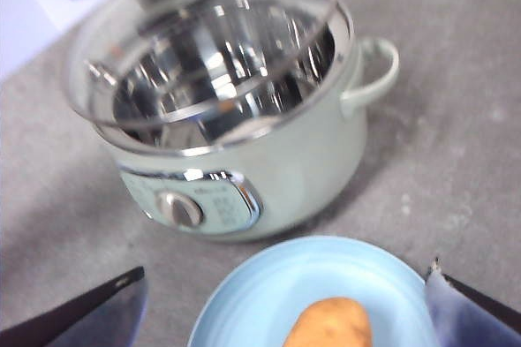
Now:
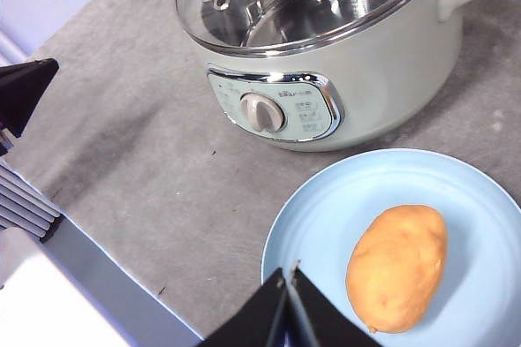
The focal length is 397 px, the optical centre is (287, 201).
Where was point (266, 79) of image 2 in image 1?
[180, 177]
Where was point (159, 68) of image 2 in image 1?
[72, 156]
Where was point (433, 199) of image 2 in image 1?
[355, 286]
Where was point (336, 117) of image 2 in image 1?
[254, 211]
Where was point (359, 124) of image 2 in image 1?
[278, 216]
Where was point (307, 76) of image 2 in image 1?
[223, 173]
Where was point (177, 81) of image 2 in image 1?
[91, 170]
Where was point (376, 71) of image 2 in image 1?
[290, 168]
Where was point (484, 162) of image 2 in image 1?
[398, 246]
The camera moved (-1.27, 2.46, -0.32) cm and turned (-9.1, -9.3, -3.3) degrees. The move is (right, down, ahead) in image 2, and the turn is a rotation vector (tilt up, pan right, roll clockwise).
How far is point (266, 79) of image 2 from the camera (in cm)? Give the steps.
Same point in image 1: (180, 177)
Lens distortion: small
With the camera's turn undone = (180, 177) rotated by (9.1, 9.3, 3.3) degrees = (249, 110)
Disparity in y = 110 - 79 = 31 px
Pixels from centre = 110 - 201 = -91 px
Depth = (focal length · move down - pixels from centre · move ahead) / disparity = (397 · 2.46 - (-91) · (-0.32)) / 31 = (976.62 - 29.12) / 31 = 947.5 / 31 = 30.6 cm
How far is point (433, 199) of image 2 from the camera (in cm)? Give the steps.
Same point in image 1: (355, 286)
Lens distortion: small
With the camera's turn undone = (355, 286) rotated by (9.1, 9.3, 3.3) degrees = (418, 229)
Disparity in y = 229 - 199 = 30 px
Pixels from centre = 229 - 201 = 28 px
Depth = (focal length · move down - pixels from centre · move ahead) / disparity = (397 · 2.46 - 28 · (-0.32)) / 30 = (976.62 - (-8.96)) / 30 = 985.58 / 30 = 32.9 cm
